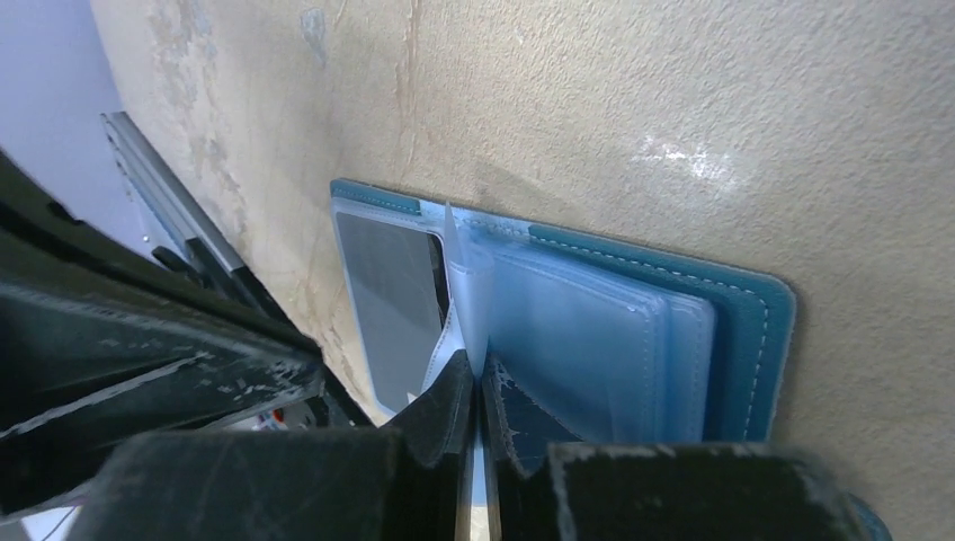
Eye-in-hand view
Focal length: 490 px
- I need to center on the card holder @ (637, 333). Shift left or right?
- Right.
